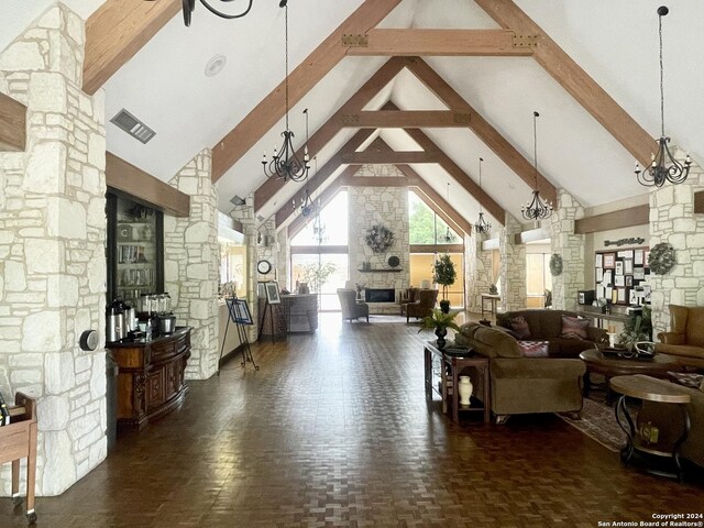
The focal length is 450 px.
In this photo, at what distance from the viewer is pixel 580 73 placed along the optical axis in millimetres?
6562

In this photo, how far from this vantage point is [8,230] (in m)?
3.29

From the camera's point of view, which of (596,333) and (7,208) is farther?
(596,333)

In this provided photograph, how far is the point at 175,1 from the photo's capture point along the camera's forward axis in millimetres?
3500

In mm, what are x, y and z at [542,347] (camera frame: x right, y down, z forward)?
(2067, 899, 4895)

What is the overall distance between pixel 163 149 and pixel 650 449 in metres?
5.94

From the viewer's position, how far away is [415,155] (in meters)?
12.8

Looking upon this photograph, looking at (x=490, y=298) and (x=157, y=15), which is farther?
(x=490, y=298)

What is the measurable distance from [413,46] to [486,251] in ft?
33.6

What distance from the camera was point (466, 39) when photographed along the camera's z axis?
21.0 ft

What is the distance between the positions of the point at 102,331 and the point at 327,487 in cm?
229

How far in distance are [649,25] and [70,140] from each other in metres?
6.13

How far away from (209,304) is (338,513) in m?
4.36

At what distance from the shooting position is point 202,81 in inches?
203

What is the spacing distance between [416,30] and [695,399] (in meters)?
5.52

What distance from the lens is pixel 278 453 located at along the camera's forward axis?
398 centimetres

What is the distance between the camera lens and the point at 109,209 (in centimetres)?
552

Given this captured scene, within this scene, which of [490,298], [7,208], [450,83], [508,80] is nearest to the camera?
[7,208]

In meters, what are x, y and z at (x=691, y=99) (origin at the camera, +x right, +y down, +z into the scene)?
(4.26, -2.07, 5.68)

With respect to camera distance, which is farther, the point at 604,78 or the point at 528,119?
the point at 528,119

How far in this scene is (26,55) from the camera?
3244 millimetres

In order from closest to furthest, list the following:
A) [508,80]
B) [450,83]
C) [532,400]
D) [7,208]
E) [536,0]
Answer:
[7,208], [532,400], [536,0], [508,80], [450,83]

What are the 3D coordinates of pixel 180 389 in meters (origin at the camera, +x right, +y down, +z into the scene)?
(-2.14, 1.57, 5.65)
